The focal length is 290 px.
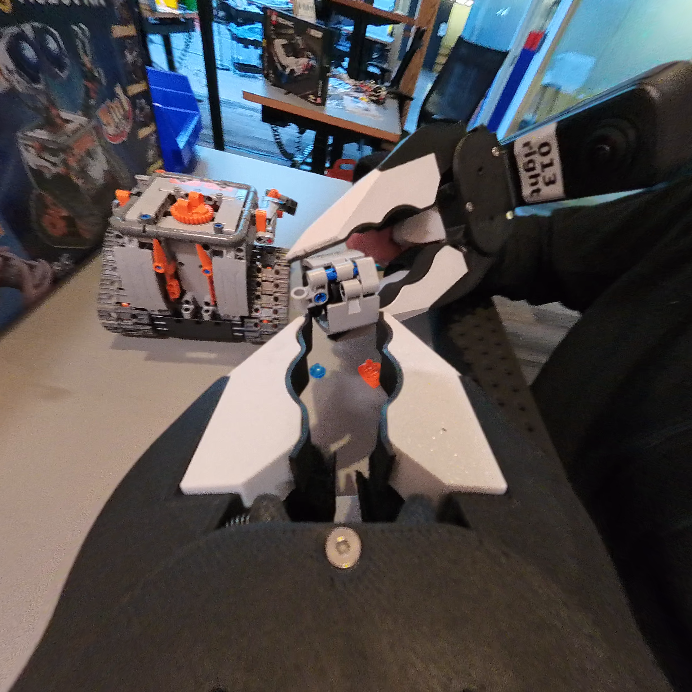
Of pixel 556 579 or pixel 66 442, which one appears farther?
pixel 66 442

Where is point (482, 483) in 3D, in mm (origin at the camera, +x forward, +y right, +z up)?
(63, 30, -30)

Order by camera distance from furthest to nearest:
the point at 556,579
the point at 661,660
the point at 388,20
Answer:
the point at 388,20 > the point at 661,660 > the point at 556,579

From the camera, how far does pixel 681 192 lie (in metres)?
0.272

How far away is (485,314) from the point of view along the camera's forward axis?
0.372 meters

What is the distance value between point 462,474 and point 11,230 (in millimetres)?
368

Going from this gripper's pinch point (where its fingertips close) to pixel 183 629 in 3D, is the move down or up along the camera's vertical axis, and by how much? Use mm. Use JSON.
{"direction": "down", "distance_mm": 55}

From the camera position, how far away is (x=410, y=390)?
0.087 m

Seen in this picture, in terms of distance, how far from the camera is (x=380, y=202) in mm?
149

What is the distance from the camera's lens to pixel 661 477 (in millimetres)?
204

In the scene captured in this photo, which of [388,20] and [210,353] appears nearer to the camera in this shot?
[210,353]

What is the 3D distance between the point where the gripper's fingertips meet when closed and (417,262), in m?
0.064

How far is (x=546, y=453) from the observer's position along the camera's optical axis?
255 mm

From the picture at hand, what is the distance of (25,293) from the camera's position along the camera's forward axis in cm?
26.2

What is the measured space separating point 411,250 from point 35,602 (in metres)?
0.298

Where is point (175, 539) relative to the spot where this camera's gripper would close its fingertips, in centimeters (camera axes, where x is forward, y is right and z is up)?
(-9.8, -3.2, -5.1)

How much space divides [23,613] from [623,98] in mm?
376

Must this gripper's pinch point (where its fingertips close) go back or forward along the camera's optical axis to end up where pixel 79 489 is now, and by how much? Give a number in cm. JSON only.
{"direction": "forward", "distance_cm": 3.8}

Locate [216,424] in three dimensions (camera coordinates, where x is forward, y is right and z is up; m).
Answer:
(0.076, -0.034, -0.021)

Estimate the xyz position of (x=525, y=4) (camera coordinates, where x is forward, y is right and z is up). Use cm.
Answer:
(345.5, 213.8, 406.8)

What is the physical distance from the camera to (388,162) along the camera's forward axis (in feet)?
0.487

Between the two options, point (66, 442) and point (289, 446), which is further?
point (66, 442)

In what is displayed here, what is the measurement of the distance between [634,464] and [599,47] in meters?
4.618

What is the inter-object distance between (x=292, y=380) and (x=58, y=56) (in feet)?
1.220

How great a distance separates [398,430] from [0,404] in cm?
30.1

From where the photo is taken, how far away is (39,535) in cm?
17.2

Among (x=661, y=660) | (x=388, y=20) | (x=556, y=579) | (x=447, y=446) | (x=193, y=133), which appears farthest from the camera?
(x=388, y=20)
